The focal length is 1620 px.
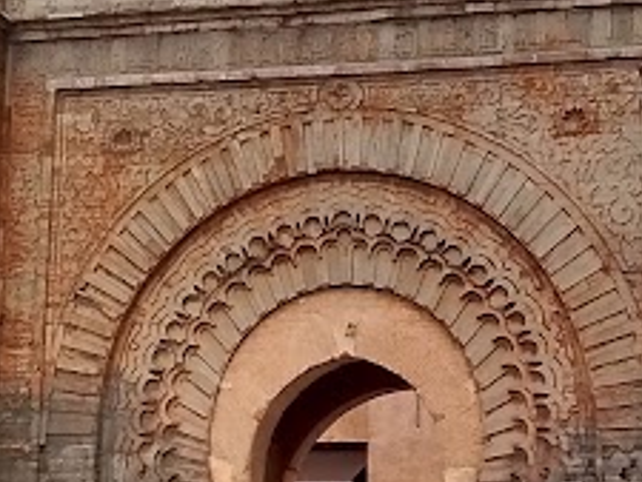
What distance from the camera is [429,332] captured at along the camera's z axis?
15197mm

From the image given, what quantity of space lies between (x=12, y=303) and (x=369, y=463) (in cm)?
1358

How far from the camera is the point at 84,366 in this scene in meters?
15.9

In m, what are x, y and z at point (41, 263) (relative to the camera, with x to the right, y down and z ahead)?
(-2.69, 0.23, 16.18)

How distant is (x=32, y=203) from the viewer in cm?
1638

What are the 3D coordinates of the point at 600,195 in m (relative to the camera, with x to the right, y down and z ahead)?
(2.54, -0.42, 14.68)

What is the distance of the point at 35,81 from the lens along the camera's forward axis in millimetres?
16732

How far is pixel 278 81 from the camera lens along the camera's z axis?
15907mm

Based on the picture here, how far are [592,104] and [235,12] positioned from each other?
144 inches

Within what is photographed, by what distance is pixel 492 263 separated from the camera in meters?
15.0

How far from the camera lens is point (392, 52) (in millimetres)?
15666

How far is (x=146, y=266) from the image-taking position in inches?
627

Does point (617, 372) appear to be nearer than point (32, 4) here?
Yes

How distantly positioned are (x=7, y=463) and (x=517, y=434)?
16.2 feet

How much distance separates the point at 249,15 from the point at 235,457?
4285mm

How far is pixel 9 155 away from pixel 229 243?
2459 millimetres

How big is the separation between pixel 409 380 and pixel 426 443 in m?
13.6

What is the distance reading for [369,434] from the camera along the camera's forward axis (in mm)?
29033

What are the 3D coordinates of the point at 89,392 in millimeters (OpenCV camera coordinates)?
(-2198, 1455, 15869)
